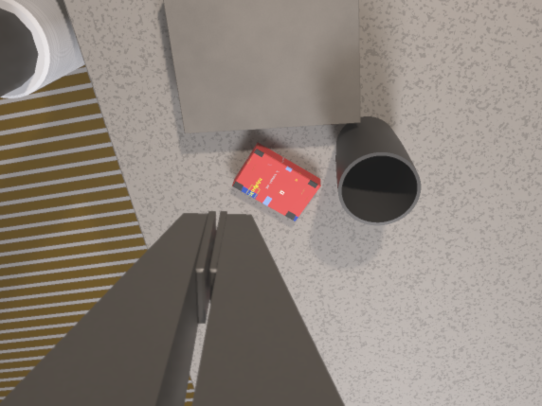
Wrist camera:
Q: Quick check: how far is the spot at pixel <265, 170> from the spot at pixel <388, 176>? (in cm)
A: 11.0
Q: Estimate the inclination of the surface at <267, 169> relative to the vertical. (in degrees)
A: 90
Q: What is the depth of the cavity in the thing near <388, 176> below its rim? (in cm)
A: 9.5
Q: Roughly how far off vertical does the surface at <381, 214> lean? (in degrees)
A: 0
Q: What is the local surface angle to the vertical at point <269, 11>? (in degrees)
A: 90
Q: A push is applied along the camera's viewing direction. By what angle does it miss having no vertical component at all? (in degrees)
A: 63
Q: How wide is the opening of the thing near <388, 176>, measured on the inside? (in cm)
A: 5.6
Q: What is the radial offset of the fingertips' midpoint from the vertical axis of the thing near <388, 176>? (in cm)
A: 13.1
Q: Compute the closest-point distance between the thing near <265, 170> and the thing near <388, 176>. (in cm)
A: 2.5
